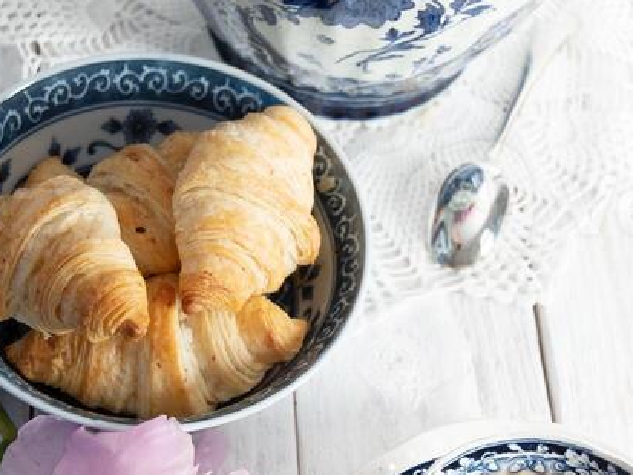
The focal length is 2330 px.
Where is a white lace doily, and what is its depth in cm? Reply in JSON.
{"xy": [385, 153], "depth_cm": 87.5}
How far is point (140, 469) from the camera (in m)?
0.69
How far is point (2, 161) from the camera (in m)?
0.79
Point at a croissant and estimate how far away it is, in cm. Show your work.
Location: (166, 359)
Endpoints: (22, 374), (304, 337)
Span in the image = sqrt((304 - 22)^2 + (374 - 337)^2) = 284 px
Real span ≈ 9.1 cm
Depth = focal length * real span / span in the image = 2330 * 9.1 / 284 = 74.7 cm
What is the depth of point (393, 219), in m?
0.86
